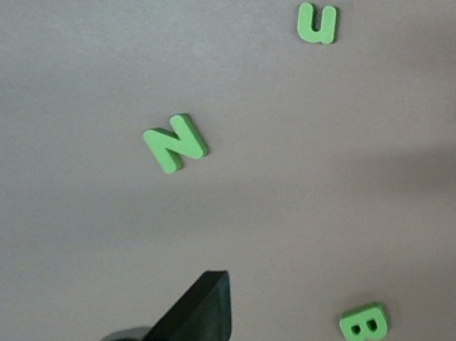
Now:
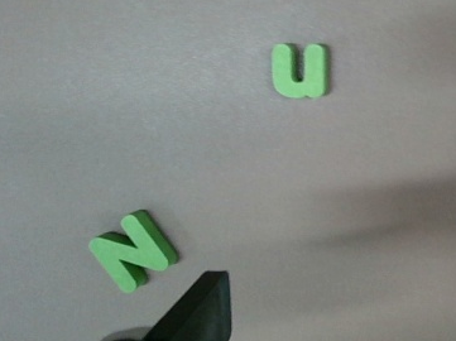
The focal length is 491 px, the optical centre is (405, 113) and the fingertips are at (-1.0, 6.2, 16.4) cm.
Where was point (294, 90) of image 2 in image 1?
[311, 37]
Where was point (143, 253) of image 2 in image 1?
[184, 144]
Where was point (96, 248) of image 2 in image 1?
[148, 137]
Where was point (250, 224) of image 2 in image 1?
[267, 131]
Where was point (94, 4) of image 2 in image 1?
out of view
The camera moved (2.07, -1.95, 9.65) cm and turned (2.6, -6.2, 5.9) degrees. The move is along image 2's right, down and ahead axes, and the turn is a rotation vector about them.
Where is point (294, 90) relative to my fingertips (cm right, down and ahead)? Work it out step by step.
In image 1: (311, 37)
Lens distortion: small
Corrected for the turn = (311, 37) rotated by (-2.6, 6.2, -5.9) degrees = (359, 68)
Shift in x = 359 − 294 = 65 px
Pixels from centre = 359 − 405 = -46 px
Depth = (focal length × move right − pixels from centre × move ahead) ÷ shift = (491 × 2.07 − (-46) × 9.65) ÷ 65 = (1016.37 − (-443.9)) ÷ 65 = 1460.27 ÷ 65 = 22.5 cm
Right of the camera = (x − centre x) × depth ÷ focal length = (294 − 405) × 22.5 ÷ 491 = -5.1 cm
Down from the camera = (y − centre y) × depth ÷ focal length = (90 − 113) × 22.5 ÷ 491 = -1.1 cm
From the fingertips = (right, down, depth) − fingertips = (-5.1, -1.1, 22.5) − (-1.0, 6.2, 16.4) = (-4.1, -7.3, 6.1) cm
Between the fingers? no
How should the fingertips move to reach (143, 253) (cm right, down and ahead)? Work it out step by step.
In image 1: (184, 144)
Lens distortion: small
Corrected for the turn = (184, 144) rotated by (-2.6, 6.2, -5.9) degrees = (249, 184)
Shift in x = 249 − 143 = 106 px
Pixels from centre = 249 − 405 = -156 px
Depth = (focal length × move right − pixels from centre × move ahead) ÷ shift = (491 × 2.07 − (-156) × 9.65) ÷ 106 = (1016.37 − (-1505.4)) ÷ 106 = 2521.77 ÷ 106 = 23.8 cm
Right of the camera ≈ -12.8 cm
Down from the camera ≈ 6.9 cm
From the fingertips = (right, down, depth) − fingertips = (-12.8, 6.9, 23.8) − (-1.0, 6.2, 16.4) = (-11.8, 0.7, 7.4) cm
Between the fingers? no
